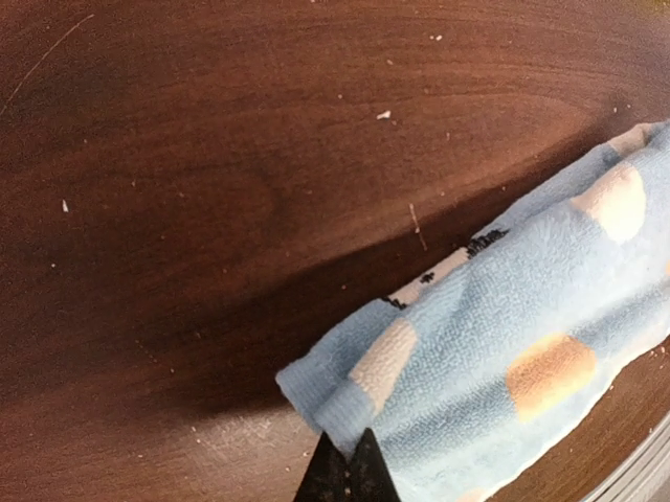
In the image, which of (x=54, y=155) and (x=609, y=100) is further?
(x=609, y=100)

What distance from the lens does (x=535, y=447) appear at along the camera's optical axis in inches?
5.13

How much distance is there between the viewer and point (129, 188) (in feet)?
0.338

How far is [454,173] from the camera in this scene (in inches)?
5.20

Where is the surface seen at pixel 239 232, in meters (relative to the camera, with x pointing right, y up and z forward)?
(-0.035, 0.010, 0.114)

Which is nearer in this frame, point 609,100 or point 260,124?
point 260,124

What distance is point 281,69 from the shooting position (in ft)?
0.368

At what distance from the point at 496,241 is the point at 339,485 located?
0.314ft

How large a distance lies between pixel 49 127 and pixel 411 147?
13.8 cm

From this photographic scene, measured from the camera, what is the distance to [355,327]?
108mm

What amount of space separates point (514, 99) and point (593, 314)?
102 mm

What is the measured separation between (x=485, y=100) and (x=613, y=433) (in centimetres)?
24.6

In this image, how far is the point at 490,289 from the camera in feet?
0.354

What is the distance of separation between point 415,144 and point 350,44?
4.7 centimetres

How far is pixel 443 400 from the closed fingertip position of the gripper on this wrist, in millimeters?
34

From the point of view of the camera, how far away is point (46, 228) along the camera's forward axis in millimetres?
95

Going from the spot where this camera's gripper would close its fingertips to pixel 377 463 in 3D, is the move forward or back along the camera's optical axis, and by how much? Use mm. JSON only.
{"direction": "back", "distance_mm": 21}

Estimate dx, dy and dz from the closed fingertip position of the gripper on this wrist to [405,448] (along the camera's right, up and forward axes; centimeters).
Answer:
(2.0, -1.0, 1.4)

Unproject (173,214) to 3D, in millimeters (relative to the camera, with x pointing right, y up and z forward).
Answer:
(-57, 16, 108)

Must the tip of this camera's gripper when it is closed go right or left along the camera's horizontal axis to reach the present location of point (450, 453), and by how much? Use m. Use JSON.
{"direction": "right", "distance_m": 0.038}

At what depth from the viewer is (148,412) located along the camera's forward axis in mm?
110

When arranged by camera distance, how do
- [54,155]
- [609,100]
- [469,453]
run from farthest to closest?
[609,100] > [469,453] > [54,155]

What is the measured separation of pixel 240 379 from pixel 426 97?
5.04 inches

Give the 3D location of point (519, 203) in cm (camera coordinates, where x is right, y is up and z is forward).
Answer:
(7.5, 2.5, 13.6)

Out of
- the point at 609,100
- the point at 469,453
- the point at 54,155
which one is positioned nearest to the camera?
the point at 54,155

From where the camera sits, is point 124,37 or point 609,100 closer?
point 124,37

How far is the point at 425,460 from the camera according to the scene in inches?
4.39
